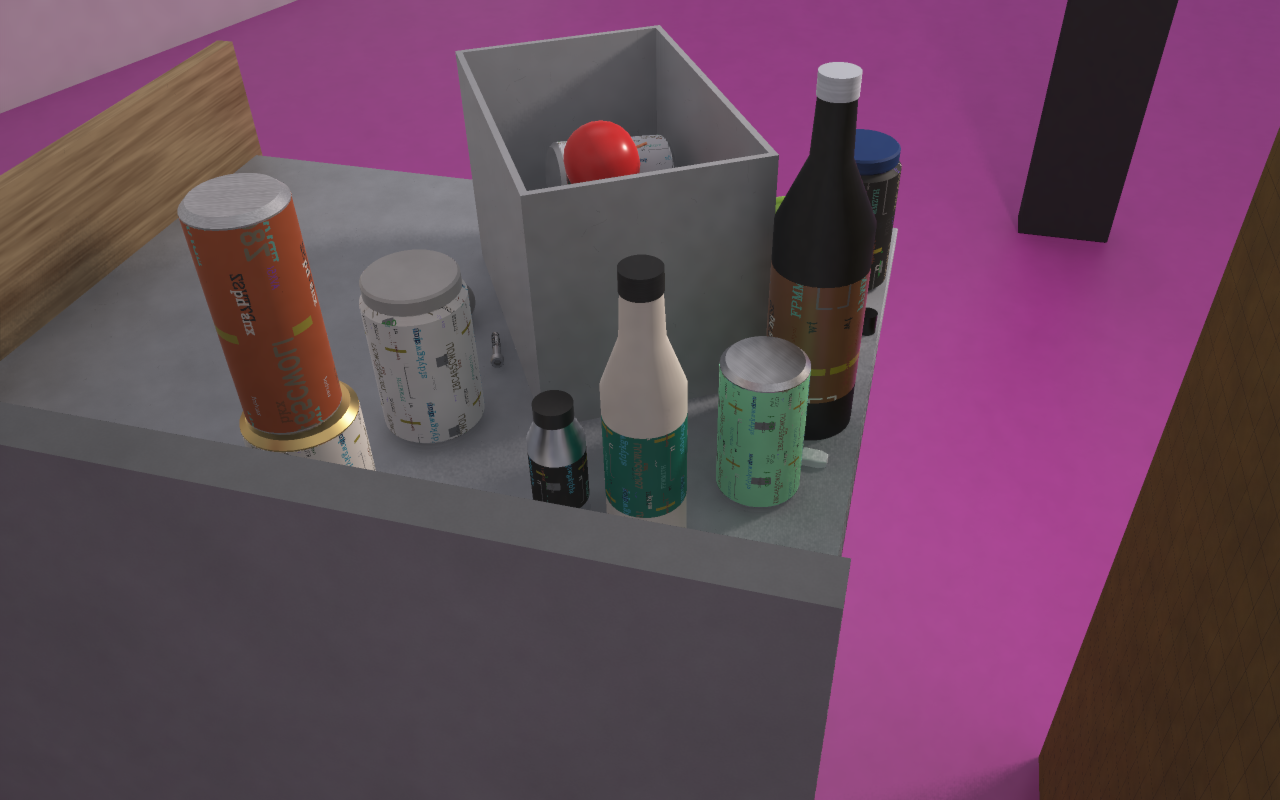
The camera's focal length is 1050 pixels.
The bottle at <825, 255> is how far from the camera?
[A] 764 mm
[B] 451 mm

[A]

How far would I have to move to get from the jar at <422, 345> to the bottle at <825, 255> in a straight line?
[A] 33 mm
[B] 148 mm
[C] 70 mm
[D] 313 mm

[D]

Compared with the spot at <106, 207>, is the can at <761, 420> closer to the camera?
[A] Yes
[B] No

[A]

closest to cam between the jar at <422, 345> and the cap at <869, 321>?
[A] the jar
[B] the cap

[A]

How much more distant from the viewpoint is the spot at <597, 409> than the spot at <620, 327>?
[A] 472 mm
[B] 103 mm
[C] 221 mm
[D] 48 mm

[C]

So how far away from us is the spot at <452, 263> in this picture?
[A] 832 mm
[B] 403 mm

[A]

